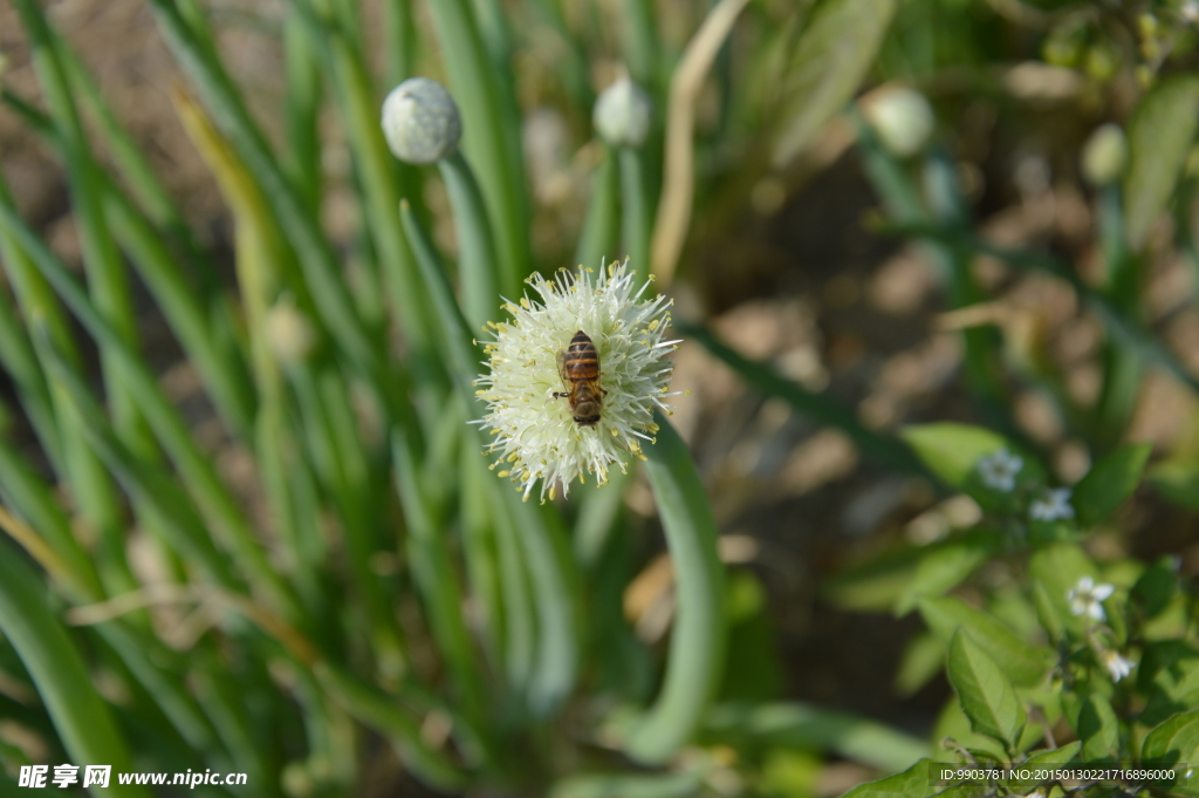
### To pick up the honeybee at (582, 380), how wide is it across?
0.5 cm

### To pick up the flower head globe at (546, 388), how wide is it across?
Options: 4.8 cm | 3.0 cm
3.0 cm

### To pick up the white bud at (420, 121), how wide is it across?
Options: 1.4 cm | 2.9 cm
1.4 cm

